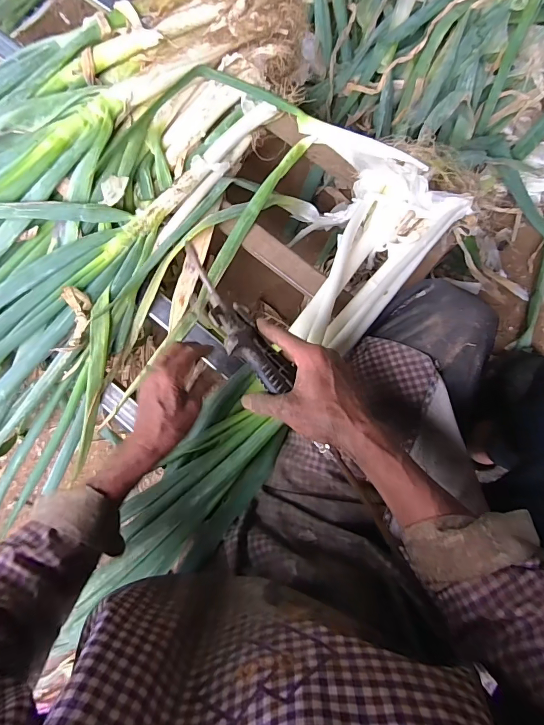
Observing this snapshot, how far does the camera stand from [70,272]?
1.771 ft

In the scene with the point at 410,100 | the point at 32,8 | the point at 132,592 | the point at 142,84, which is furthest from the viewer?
the point at 32,8

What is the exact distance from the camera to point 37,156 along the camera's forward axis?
52.4 cm

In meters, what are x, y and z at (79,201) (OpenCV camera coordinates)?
(-0.277, -0.232, 0.533)

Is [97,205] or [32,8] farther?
[32,8]

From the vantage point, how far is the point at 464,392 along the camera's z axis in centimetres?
48.9

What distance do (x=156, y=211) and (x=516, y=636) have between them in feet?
1.96

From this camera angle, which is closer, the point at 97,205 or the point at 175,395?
the point at 175,395

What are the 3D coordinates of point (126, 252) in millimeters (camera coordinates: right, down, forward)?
(-213, -162, 550)

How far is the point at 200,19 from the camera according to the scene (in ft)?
1.83

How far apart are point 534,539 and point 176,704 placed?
0.29 metres

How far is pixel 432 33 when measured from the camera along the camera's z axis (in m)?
0.72

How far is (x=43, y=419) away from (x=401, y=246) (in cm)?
60.1

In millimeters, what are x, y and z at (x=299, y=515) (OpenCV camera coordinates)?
(29, 168, 440)

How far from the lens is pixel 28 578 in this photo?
0.34 m

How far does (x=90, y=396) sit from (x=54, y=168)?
33.0 centimetres

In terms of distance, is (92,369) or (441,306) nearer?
(441,306)

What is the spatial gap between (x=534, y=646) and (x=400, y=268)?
15.29 inches

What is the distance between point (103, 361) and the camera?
1.881ft

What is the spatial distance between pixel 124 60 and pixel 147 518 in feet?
2.19

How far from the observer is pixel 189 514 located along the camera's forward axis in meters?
0.47

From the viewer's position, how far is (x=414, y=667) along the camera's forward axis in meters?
0.24

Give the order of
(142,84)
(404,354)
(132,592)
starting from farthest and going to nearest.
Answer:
1. (142,84)
2. (404,354)
3. (132,592)
